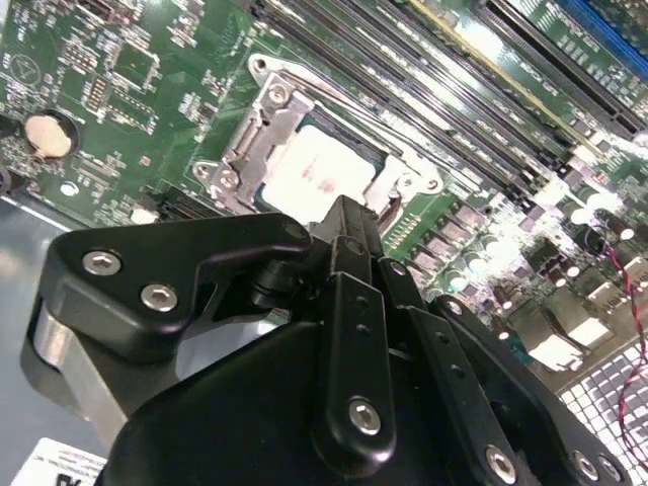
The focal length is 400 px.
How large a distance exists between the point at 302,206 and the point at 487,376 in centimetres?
11.4

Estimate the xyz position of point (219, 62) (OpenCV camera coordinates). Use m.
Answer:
(-0.044, -0.075, 0.168)

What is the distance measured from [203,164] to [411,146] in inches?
3.86

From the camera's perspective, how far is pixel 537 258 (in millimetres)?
207

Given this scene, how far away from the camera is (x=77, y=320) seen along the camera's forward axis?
69 millimetres

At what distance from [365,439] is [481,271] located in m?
0.17

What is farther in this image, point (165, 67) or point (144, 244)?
point (165, 67)

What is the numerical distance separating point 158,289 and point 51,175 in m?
0.17

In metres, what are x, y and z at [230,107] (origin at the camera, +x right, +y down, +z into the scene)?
(-0.041, -0.059, 0.178)

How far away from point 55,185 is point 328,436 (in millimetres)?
202

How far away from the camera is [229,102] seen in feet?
0.58

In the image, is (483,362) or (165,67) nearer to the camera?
(483,362)

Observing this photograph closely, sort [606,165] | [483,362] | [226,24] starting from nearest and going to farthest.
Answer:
[483,362]
[226,24]
[606,165]

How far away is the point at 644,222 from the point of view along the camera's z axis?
0.648 ft

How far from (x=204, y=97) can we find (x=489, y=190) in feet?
0.46

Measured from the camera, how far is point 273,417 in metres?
0.07

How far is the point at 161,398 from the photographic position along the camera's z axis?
6.1 centimetres

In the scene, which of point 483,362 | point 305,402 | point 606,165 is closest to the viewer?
point 305,402

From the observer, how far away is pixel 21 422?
0.437 ft

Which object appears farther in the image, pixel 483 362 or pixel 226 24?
pixel 226 24

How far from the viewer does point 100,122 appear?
18.3cm

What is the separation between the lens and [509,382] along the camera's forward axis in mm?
100

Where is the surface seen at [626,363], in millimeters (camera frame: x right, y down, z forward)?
(144, 59, 188)
